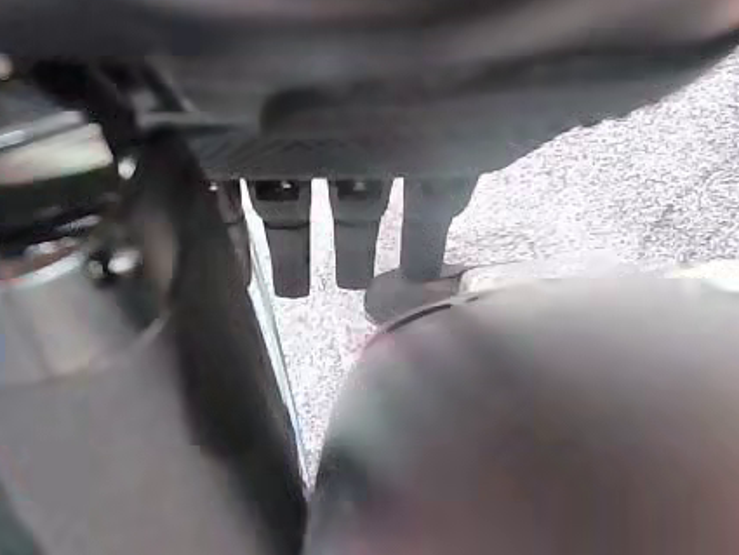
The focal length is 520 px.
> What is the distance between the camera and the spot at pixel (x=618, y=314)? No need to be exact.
5 inches.
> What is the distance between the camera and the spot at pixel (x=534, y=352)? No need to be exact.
4 inches.
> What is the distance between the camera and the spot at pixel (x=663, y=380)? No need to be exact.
4 inches.
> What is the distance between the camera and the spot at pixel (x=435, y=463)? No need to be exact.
3 inches.
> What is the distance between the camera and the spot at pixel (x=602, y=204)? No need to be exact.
25 inches.
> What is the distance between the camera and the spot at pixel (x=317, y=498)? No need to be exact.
4 inches.
